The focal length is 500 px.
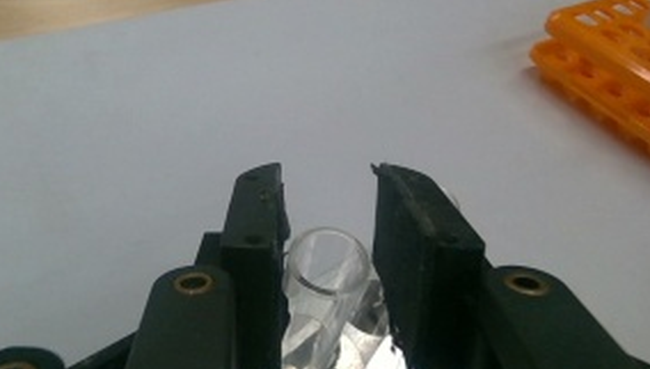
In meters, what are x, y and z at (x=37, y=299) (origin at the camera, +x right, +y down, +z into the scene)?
(-0.115, 0.046, 0.186)

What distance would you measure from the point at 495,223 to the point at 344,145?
0.299 feet

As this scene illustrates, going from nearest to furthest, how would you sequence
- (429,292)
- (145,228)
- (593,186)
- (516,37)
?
(429,292), (145,228), (593,186), (516,37)

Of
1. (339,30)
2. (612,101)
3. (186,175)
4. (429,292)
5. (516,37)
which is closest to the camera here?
(429,292)

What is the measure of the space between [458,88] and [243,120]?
0.16 meters

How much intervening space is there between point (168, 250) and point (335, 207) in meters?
0.09

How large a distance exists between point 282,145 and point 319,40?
0.12 meters

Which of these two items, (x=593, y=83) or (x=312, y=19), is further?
(x=312, y=19)

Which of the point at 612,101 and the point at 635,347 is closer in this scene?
the point at 635,347

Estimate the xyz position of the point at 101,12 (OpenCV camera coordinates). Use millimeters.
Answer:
(-170, -131, 366)

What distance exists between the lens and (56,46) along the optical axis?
0.30 meters

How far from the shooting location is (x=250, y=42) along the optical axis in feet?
1.12

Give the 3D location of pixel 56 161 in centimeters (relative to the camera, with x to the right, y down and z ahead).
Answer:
(-13.4, -1.2, 23.5)

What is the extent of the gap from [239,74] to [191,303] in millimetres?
267

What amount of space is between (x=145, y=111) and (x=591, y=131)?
0.945 ft

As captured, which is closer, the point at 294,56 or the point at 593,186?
the point at 593,186

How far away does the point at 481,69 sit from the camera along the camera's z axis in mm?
376

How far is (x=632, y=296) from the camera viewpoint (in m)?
0.26

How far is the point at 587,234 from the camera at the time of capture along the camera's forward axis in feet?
0.91

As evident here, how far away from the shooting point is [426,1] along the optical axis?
1.436 ft

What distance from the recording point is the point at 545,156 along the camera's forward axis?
1.045 feet

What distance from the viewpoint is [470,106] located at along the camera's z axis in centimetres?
34.1

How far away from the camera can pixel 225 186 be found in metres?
0.25
